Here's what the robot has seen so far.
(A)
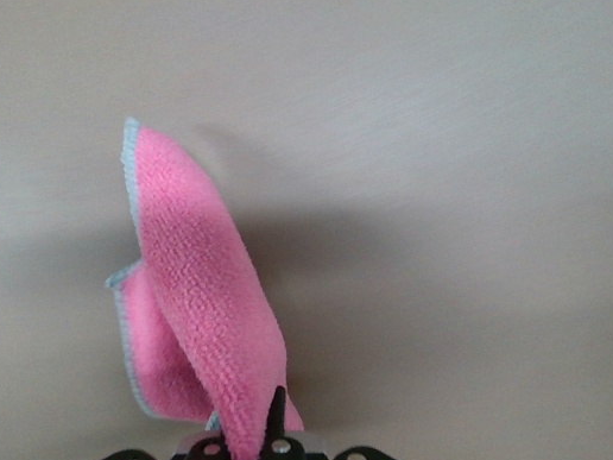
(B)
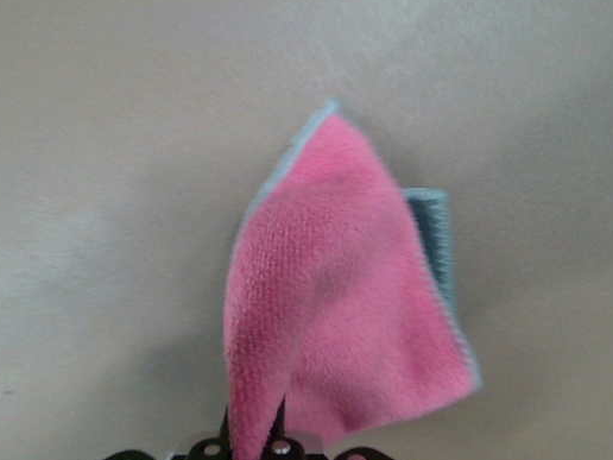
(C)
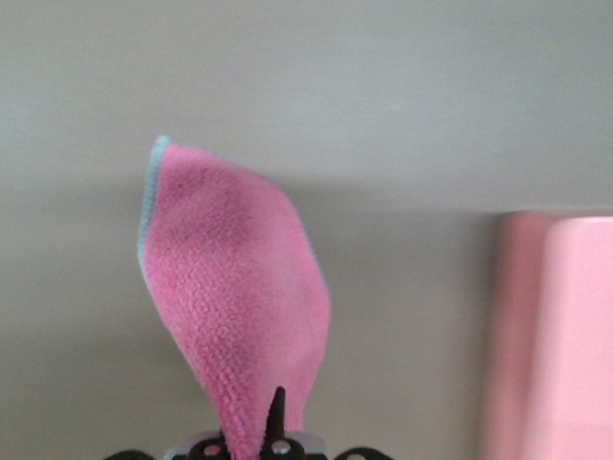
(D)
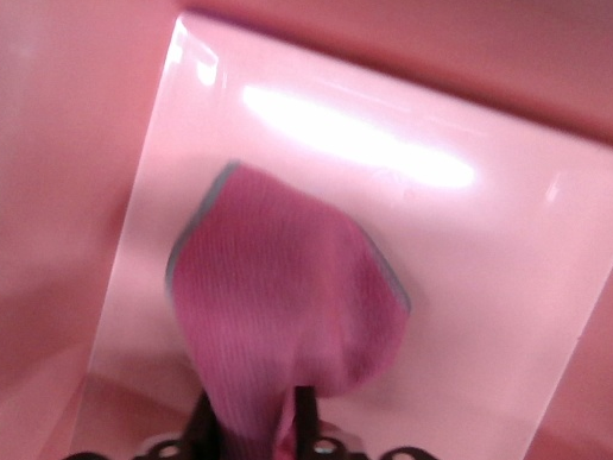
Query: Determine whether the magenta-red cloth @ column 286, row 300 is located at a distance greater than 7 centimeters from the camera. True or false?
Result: True
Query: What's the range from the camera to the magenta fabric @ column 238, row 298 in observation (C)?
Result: 13.0 centimeters
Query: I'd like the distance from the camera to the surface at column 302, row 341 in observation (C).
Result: 15.5 centimeters
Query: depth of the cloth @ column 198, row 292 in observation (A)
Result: 13.7 centimeters
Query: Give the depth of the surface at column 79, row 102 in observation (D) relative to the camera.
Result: 15.7 centimeters
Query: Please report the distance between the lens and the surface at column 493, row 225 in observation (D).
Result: 20.9 centimeters
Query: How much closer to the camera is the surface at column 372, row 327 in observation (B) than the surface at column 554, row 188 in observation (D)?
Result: 3.0 centimeters
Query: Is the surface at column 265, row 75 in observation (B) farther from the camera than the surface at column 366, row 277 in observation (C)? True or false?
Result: False
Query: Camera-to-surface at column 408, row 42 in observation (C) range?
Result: 36.4 centimeters
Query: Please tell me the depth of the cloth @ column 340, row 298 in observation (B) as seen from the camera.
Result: 16.7 centimeters
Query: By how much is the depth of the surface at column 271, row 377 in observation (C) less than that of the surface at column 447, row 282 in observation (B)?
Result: 6.6 centimeters
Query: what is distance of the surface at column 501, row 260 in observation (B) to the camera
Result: 19.5 centimeters
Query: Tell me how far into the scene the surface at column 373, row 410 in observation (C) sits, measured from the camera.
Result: 41.2 centimeters
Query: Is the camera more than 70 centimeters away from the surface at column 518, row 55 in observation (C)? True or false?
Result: False
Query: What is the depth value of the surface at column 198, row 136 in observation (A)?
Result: 21.0 centimeters
